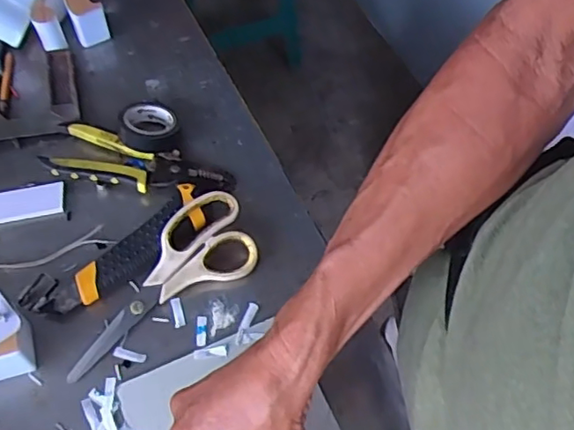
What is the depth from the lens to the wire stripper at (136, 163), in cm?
53.8
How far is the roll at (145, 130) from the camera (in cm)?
55.8
